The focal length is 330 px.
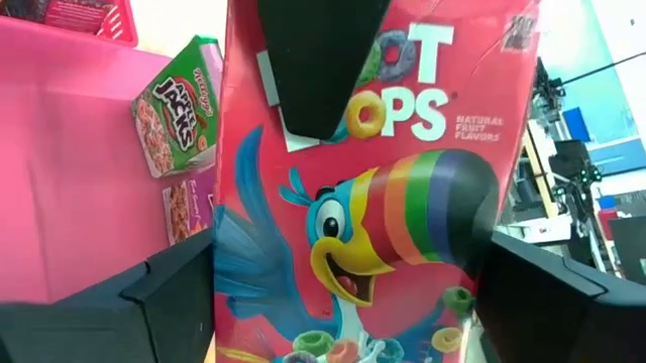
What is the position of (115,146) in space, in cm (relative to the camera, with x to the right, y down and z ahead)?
(-17.5, -2.7, 27.7)

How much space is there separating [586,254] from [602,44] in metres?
1.73

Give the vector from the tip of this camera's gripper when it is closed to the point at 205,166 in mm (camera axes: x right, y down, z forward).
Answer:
(-100, -28, 145)

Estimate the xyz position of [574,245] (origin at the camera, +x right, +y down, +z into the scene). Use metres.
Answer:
(2.019, 0.534, 2.583)

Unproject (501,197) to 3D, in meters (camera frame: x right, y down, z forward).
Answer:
(0.042, 0.004, 0.076)

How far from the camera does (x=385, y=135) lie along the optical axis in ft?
0.25

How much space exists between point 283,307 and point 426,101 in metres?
0.06

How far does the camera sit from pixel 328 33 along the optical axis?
0.06 meters

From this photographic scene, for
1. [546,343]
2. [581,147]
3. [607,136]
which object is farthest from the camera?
[607,136]

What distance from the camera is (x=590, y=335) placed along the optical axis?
0.06m

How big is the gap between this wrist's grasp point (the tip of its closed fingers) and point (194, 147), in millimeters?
175

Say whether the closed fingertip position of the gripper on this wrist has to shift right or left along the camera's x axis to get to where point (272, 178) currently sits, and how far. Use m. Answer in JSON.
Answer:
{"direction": "left", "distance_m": 0.022}

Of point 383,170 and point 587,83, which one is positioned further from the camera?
point 587,83

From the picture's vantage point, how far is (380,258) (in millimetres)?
80

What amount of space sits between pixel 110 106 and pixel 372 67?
0.944 ft

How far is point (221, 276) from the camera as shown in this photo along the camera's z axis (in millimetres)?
83

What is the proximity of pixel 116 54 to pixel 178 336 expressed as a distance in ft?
0.80

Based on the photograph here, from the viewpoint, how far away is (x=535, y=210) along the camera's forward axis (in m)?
2.67

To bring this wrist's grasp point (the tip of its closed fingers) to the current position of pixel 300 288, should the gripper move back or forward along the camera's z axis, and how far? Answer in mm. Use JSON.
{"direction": "back", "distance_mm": 26}

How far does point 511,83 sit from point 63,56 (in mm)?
280

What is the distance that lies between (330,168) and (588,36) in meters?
3.68

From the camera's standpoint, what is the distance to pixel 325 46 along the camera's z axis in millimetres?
64

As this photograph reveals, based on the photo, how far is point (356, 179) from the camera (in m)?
0.08

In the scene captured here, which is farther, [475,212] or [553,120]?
[553,120]

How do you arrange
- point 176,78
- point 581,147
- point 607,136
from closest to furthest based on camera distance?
point 176,78 < point 581,147 < point 607,136

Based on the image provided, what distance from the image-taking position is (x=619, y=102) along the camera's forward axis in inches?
105.38

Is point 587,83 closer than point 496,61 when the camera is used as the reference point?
No
